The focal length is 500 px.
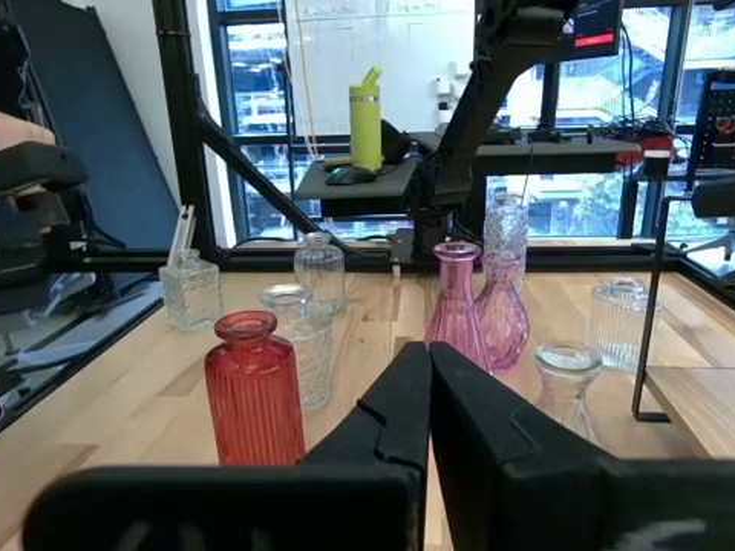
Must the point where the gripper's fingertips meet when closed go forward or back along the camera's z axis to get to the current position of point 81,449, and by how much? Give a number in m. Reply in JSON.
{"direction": "forward", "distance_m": 0.284}

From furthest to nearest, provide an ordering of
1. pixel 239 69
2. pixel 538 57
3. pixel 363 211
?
pixel 239 69
pixel 363 211
pixel 538 57

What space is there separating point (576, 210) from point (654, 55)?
1092 mm

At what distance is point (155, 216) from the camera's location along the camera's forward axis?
346.7 centimetres

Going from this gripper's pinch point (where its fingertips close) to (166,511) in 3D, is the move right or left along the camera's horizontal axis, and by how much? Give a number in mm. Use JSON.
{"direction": "left", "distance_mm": 29}

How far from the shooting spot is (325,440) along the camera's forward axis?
0.212 ft

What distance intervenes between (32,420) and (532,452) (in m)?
0.49

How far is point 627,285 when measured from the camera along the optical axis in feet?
1.57

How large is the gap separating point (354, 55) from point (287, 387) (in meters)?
3.12

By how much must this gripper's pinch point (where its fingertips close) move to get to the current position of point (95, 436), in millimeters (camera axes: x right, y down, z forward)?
(-234, 112, 298)

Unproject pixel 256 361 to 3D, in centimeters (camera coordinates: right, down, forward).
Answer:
(-6.1, 4.8, 27.8)

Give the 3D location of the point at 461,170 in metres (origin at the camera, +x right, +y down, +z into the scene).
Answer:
(0.128, -0.141, 0.667)

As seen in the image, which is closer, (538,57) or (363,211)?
(538,57)

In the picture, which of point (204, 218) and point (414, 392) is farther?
point (204, 218)

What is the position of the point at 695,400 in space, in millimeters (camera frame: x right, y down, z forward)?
(231, 88, 338)

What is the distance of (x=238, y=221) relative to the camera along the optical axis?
3246 mm

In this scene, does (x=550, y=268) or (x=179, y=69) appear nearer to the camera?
(x=179, y=69)

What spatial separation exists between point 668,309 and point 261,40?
3.39m

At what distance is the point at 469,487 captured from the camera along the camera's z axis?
0.07 metres

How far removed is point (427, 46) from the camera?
2964mm

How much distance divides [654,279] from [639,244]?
1.658ft

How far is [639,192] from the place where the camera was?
238.0 cm

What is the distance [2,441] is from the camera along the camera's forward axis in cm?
40.4

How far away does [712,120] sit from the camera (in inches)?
85.36

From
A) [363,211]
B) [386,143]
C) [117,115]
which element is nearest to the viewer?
[363,211]

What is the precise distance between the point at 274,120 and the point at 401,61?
3.279ft

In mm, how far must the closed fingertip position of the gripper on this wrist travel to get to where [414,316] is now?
500
